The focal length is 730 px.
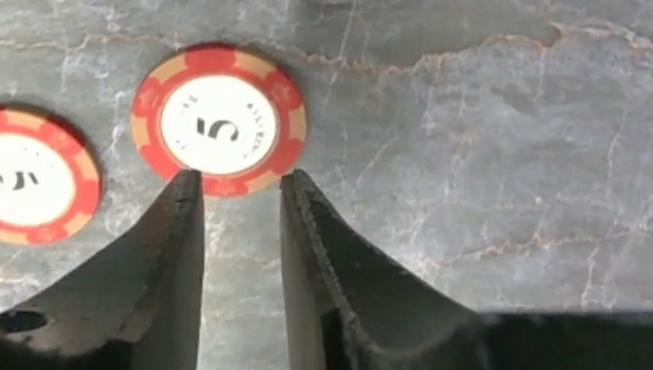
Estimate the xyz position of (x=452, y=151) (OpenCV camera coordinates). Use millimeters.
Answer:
(29, -8, 174)

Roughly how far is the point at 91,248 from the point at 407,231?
0.08 meters

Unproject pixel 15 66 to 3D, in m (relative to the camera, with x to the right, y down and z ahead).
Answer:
(-0.069, -0.026, 0.153)

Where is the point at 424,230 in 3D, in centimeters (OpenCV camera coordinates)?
(2.4, 1.1, 18.8)

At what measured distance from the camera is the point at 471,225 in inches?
7.40

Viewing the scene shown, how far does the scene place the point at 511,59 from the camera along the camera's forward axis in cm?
16.0

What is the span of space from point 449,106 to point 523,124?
0.02m

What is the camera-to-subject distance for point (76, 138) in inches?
6.39

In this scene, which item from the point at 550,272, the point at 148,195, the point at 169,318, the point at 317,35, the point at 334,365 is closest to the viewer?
the point at 334,365

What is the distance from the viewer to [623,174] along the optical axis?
0.595 feet

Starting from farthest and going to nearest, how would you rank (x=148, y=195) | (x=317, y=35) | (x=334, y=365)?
(x=148, y=195), (x=317, y=35), (x=334, y=365)

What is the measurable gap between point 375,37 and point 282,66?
0.02 metres

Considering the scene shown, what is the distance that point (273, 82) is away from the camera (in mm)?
158

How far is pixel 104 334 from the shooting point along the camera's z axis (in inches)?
2.75

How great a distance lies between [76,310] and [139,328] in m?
0.01

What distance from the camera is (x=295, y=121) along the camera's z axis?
164 mm

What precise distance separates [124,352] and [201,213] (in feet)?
0.24

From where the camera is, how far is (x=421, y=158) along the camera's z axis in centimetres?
17.5

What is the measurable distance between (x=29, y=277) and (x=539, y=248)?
0.13m

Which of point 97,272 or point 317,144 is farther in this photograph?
point 317,144

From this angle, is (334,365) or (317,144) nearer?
(334,365)

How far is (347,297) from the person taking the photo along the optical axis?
0.08 meters

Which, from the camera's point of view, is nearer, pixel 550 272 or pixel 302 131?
pixel 302 131
